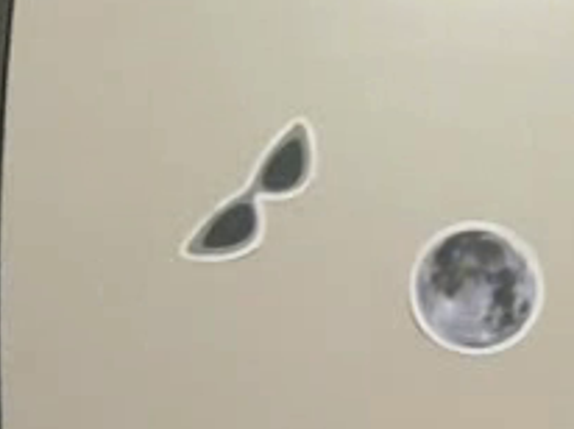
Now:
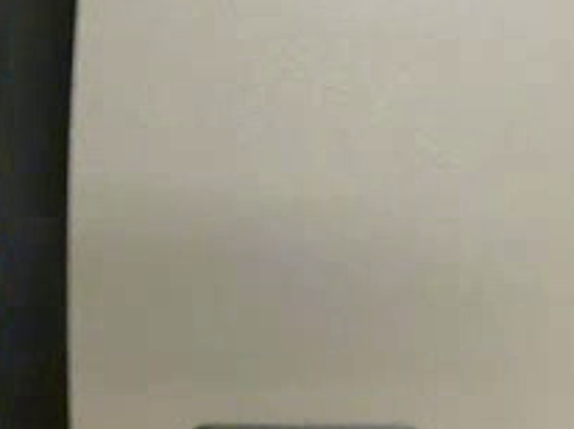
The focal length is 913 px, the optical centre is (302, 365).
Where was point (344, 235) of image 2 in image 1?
[112, 402]
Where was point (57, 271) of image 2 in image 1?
out of view
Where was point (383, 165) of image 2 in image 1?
[130, 368]
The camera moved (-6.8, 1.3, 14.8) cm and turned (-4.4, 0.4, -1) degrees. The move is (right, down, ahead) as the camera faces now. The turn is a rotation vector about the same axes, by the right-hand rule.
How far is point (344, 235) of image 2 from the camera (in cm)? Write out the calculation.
Match in image 1: (112, 402)
Lens distortion: too large to triangulate
Depth by eye: about 13.6 cm
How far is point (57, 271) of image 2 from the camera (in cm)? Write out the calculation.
Match in image 1: out of view, so can't triangulate
Depth by eye: about 13.6 cm
